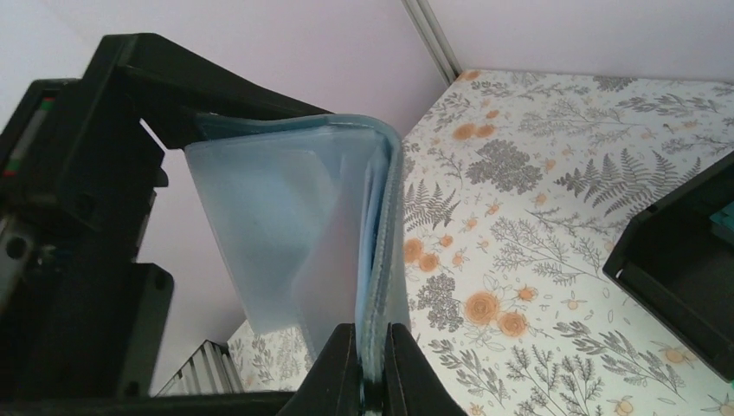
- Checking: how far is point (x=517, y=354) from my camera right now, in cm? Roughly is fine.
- 39 cm
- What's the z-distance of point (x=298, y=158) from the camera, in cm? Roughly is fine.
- 13 cm
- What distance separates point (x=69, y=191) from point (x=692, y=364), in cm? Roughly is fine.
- 43 cm
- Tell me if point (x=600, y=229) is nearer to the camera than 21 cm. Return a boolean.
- false
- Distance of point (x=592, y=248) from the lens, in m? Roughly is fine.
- 0.41 m
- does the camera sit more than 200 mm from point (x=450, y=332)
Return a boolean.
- true
